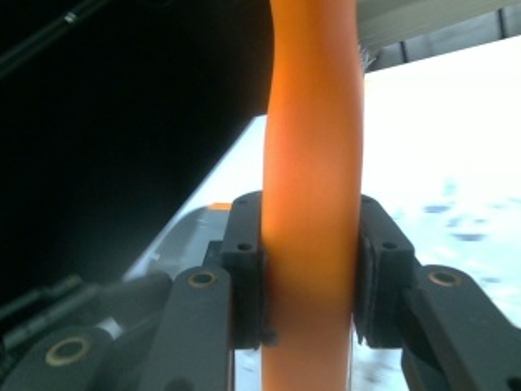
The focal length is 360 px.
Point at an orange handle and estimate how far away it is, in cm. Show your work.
Location: (313, 192)
Edges: (263, 198), (360, 201)
Size in pixels = √((360 − 263)² + (201 − 198)²) = 97 px
Real size ≈ 2.2 cm
Distance from the camera = focal length × real size ÷ size in pixels = 360 × 2.2 ÷ 97 = 8.2 cm
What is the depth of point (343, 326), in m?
0.088
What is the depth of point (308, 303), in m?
0.085
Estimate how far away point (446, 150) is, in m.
0.311
